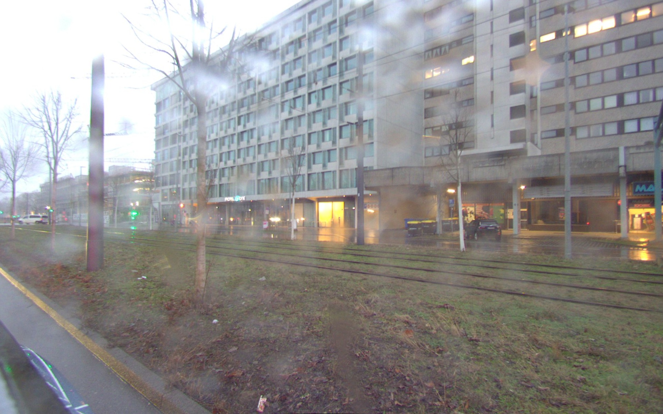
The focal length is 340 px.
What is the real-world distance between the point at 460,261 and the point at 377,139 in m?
31.9

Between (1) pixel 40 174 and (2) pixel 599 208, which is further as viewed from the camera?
(2) pixel 599 208

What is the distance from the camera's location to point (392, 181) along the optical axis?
35941mm

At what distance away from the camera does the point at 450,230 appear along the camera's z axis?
37494 mm

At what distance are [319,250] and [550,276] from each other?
8289mm

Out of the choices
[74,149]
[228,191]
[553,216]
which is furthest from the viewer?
[228,191]

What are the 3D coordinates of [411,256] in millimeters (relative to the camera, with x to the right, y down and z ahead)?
(2956, 1710, 11974)

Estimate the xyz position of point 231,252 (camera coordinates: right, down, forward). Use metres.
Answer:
(-3.61, 1.72, 13.11)

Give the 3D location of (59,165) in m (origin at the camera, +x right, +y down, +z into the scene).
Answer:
(-9.37, -1.38, 12.08)

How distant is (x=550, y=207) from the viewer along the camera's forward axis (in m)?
44.8

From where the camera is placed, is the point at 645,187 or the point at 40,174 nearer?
the point at 40,174

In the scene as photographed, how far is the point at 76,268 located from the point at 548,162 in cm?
3177

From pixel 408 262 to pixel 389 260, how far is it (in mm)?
612

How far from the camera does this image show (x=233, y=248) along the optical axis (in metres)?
15.2

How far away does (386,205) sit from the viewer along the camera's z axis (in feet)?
137

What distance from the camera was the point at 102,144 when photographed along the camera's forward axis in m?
8.65

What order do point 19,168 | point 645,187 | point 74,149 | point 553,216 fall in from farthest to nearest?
point 553,216, point 645,187, point 19,168, point 74,149

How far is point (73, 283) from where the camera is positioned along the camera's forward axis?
701 cm

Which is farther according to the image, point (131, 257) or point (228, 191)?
point (228, 191)

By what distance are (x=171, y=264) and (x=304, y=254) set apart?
445 centimetres

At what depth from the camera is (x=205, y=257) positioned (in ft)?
38.2

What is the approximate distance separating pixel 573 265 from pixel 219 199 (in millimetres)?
59880

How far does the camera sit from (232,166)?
200 ft
